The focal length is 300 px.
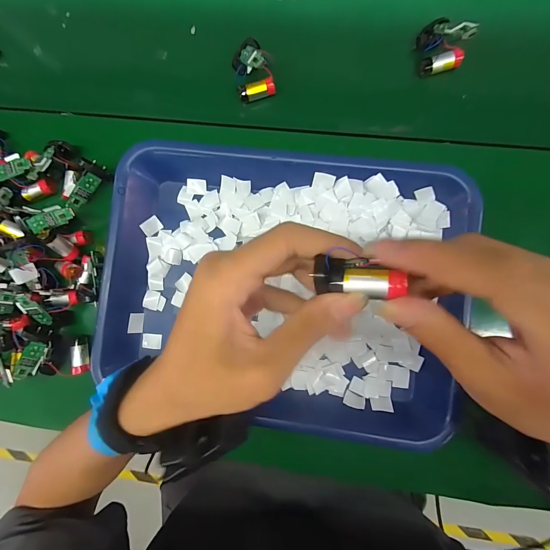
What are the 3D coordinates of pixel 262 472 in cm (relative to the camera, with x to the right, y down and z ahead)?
(-1.3, 21.7, 33.1)

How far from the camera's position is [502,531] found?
99.5cm

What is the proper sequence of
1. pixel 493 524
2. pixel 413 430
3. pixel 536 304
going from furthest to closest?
1. pixel 493 524
2. pixel 413 430
3. pixel 536 304

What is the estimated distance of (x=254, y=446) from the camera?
0.35 meters

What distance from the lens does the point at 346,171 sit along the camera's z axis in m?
0.28

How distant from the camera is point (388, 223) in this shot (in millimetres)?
289

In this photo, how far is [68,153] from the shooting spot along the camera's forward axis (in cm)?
32.1

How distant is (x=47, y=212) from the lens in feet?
0.94

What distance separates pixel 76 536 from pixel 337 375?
23.7 centimetres

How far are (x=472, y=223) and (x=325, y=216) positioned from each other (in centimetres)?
12.9

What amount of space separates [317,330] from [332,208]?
0.17m

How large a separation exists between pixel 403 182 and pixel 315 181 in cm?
8.2

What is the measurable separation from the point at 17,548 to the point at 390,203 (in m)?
0.40

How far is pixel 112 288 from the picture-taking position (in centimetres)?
29.3

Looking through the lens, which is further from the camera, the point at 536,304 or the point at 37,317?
the point at 37,317

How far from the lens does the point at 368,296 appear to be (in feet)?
0.47

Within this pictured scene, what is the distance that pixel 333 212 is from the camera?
0.29 m

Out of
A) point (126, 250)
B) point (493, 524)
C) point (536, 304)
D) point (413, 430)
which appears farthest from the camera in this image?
point (493, 524)

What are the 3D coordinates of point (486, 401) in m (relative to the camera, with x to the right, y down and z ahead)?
(0.103, 0.061, 0.147)

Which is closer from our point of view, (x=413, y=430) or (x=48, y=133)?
(x=413, y=430)

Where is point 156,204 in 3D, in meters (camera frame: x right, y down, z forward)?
(-0.123, -0.074, 0.314)

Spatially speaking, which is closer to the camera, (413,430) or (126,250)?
(413,430)

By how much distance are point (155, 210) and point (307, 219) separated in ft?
0.52
